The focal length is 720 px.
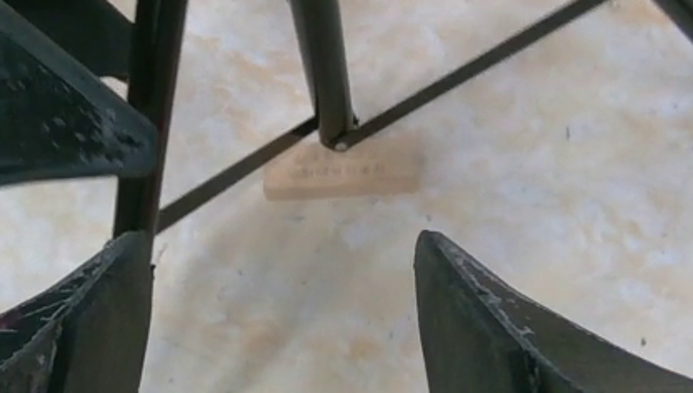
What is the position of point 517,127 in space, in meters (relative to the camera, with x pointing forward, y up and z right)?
(0.375, 0.036, 0.087)

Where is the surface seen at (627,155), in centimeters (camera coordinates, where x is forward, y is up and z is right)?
(36.5, 2.1, 13.9)

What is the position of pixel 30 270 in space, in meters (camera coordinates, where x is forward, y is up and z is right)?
(0.363, -0.038, -0.162)

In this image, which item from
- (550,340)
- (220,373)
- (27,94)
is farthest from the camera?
(220,373)

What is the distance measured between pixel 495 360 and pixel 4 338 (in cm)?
6.1

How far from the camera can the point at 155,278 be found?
1.171ft

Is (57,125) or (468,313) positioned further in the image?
(57,125)

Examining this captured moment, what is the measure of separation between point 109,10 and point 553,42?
0.817 feet

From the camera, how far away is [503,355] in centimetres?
8.9

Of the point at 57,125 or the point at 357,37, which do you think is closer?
the point at 57,125

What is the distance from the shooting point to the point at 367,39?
1.319 ft

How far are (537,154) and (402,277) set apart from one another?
0.094 meters

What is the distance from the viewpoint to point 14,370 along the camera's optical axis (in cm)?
7.8

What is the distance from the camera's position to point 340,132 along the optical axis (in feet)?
1.132

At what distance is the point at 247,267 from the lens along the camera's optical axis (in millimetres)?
356

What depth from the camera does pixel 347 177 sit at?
13.98 inches

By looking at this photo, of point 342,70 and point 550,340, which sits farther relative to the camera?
point 342,70

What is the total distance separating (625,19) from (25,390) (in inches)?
15.21

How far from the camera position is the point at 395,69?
0.393 meters

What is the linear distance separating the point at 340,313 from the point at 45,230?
16.1 centimetres

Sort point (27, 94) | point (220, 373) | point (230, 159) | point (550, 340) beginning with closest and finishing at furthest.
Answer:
point (550, 340), point (27, 94), point (220, 373), point (230, 159)

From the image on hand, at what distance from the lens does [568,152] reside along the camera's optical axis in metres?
0.368

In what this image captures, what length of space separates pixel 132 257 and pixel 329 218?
0.782 ft
